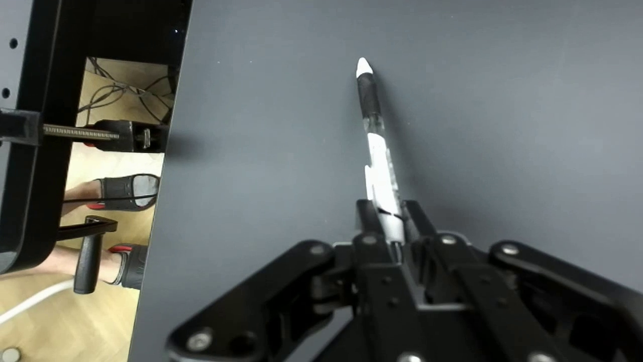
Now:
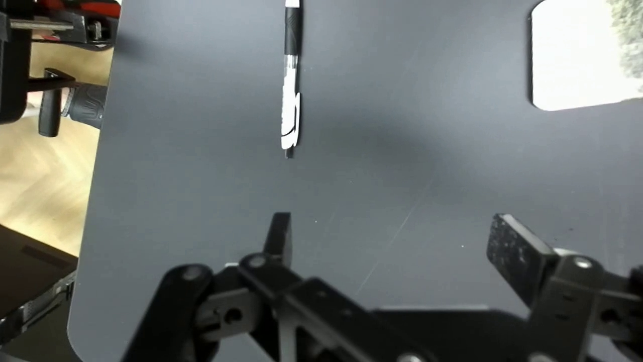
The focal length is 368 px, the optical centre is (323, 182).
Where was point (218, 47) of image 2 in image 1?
[290, 123]
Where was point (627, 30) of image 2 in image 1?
out of view
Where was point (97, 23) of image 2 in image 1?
[146, 130]
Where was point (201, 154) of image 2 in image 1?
hidden
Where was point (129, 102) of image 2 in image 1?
[182, 214]
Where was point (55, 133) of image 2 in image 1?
[91, 289]
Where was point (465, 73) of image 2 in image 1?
[640, 76]
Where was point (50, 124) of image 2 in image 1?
[87, 277]
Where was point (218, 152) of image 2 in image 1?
hidden
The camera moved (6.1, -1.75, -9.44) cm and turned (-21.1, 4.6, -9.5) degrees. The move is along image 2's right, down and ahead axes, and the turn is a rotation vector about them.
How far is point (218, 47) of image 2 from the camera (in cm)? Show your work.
Same point in image 1: (290, 123)
Lens distortion: small
With the camera's turn undone = (290, 123) rotated by (21.1, -4.6, 9.5) degrees = (277, -42)
Parallax in y = -42 - 47 = -89 px
Pixels from centre = -42 - 182 = -224 px
Depth = (focal length * move down - pixels from centre * move ahead) / parallax = (368 * (-1.75) - (-224) * (-9.44)) / (-89) = (-644 - 2114.56) / (-89) = -2758.56 / (-89) = 31.0 cm
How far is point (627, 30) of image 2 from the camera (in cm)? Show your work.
Same point in image 1: out of view, so can't triangulate
Estimated depth: about 24.3 cm
